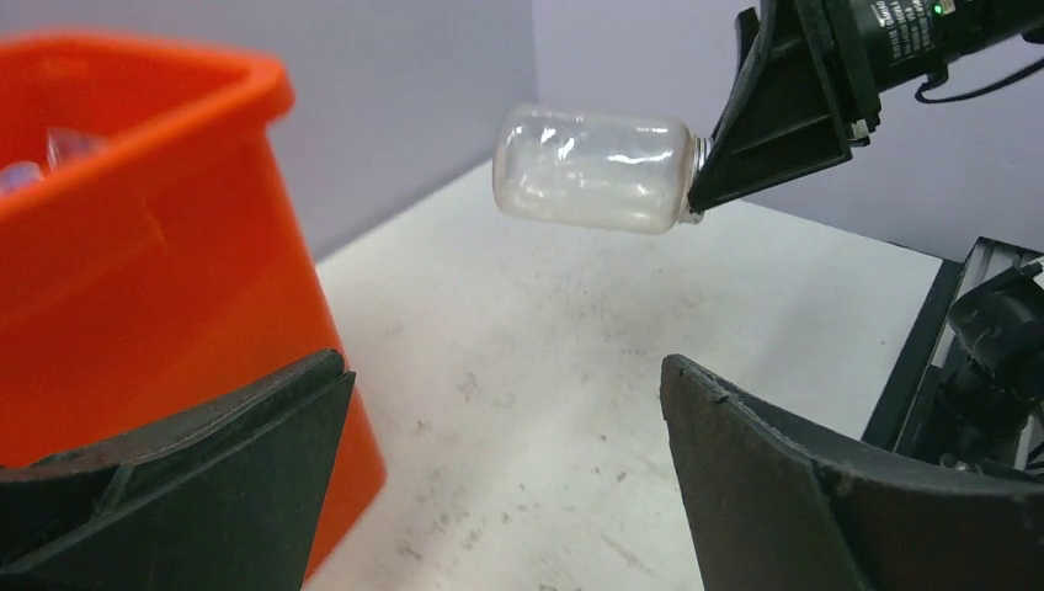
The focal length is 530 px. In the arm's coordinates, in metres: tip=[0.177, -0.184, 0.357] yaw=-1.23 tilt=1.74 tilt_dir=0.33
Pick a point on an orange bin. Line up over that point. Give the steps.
Orange bin: pixel (164, 304)
Going straight down, the gripper lands: below the picture
Offset right in the picture ~ -0.177 m
Offset up in the picture ~ 0.093 m
Picture right, in the arm's axes = (cos(yaw), sin(yaw)) = (cos(-1.23), sin(-1.23)) = (0.334, -0.942)
Picture up, in the arm's axes = (-sin(yaw), cos(yaw)) = (0.942, 0.334)
Move = offset right * picture right + offset up * picture up = -0.177 * (0.334, -0.942) + 0.093 * (0.942, 0.334) = (0.028, 0.198) m
Target = tip + move = (0.177, -0.184) + (0.028, 0.198) = (0.205, 0.014) m
Length of the move = sqrt(0.028**2 + 0.198**2) = 0.200 m
Lined up before moving (within 0.02 m)? 0.200 >= 0.02, so no
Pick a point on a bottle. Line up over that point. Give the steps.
Bottle: pixel (592, 171)
Going straight down, the gripper lands: below the picture
Offset right in the picture ~ 0.041 m
Offset up in the picture ~ 0.181 m
Picture right, in the arm's axes = (cos(yaw), sin(yaw)) = (cos(-1.23), sin(-1.23)) = (0.334, -0.942)
Picture up, in the arm's axes = (-sin(yaw), cos(yaw)) = (0.942, 0.334)
Move = offset right * picture right + offset up * picture up = 0.041 * (0.334, -0.942) + 0.181 * (0.942, 0.334) = (0.184, 0.022) m
Target = tip + move = (0.177, -0.184) + (0.184, 0.022) = (0.361, -0.162) m
Length of the move = sqrt(0.184**2 + 0.022**2) = 0.185 m
Lined up before moving (within 0.02 m)? 0.185 >= 0.02, so no
